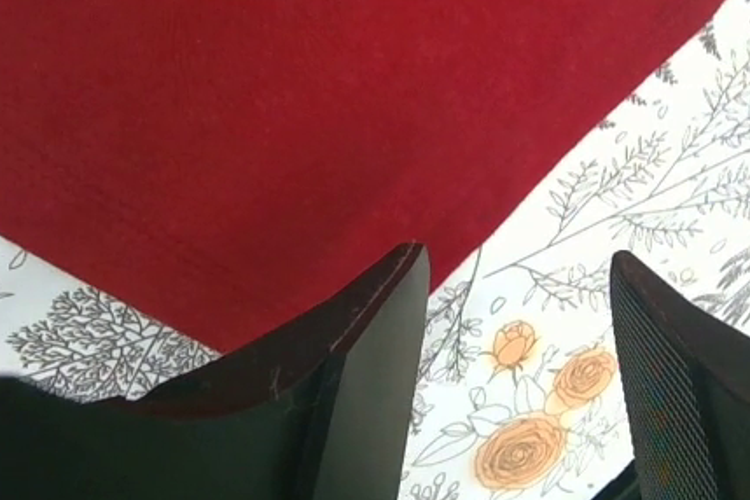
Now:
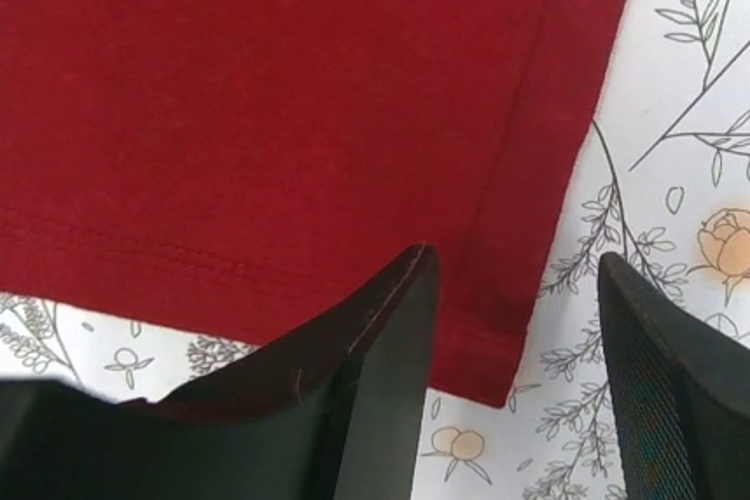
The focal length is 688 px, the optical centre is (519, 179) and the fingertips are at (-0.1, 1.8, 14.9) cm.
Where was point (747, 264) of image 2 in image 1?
[513, 360]
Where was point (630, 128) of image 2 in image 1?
[498, 252]
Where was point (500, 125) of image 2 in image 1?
[433, 219]
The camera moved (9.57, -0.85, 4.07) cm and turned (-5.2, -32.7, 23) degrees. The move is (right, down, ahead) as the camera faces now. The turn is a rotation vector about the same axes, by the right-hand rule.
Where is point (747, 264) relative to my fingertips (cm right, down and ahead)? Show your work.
Same point in image 1: (513, 360)
Lens distortion: small
With the camera's turn undone = (513, 360) rotated by (5.2, 32.7, -23) degrees = (1015, 221)
Parallax in x = 1015 − 747 = 268 px
Pixels from centre = 1015 − 519 = 496 px
Depth = (focal length × move right − pixels from centre × move ahead) / parallax = (688 × 9.57 − 496 × 4.07) / 268 = (6584.16 − 2018.72) / 268 = 4565.44 / 268 = 17.0 cm
Right of the camera = (x − centre x) × depth / focal length = (747 − 519) × 17.0 / 688 = 5.6 cm
Down from the camera = (y − centre y) × depth / focal length = (264 − 179) × 17.0 / 688 = 2.1 cm
From the fingertips = (right, down, depth) − fingertips = (5.6, 2.1, 17.0) − (-0.1, 1.8, 14.9) = (5.7, 0.3, 2.1) cm
Is that point where the fingertips would close? no
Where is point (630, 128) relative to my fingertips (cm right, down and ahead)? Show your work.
Same point in image 1: (498, 252)
Lens distortion: small
With the camera's turn undone = (498, 252) rotated by (5.2, 32.7, -23) degrees = (943, 110)
Parallax in x = 943 − 630 = 313 px
Pixels from centre = 943 − 519 = 424 px
Depth = (focal length × move right − pixels from centre × move ahead) / parallax = (688 × 9.57 − 424 × 4.07) / 313 = (6584.16 − 1725.68) / 313 = 4858.48 / 313 = 15.5 cm
Right of the camera = (x − centre x) × depth / focal length = (630 − 519) × 15.5 / 688 = 2.5 cm
Down from the camera = (y − centre y) × depth / focal length = (128 − 179) × 15.5 / 688 = -1.1 cm
From the fingertips = (right, down, depth) − fingertips = (2.5, -1.1, 15.5) − (-0.1, 1.8, 14.9) = (2.6, -2.9, 0.6) cm
Is that point where the fingertips would close? no
